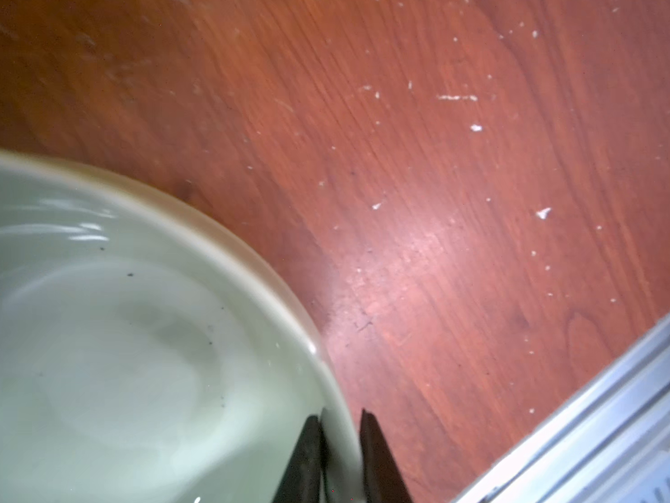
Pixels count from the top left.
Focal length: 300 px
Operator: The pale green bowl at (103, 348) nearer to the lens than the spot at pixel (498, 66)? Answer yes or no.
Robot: Yes.
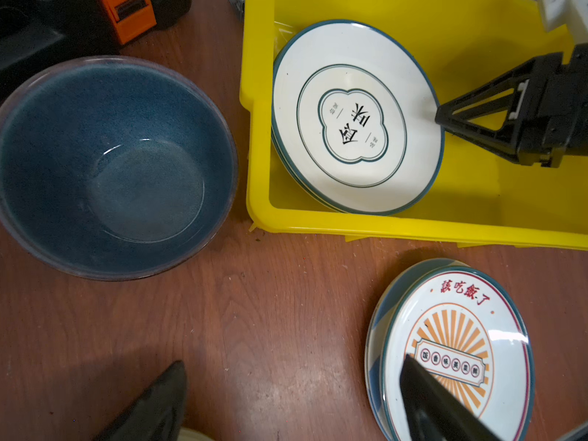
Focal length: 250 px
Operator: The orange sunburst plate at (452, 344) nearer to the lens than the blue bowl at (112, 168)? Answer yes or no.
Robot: No.
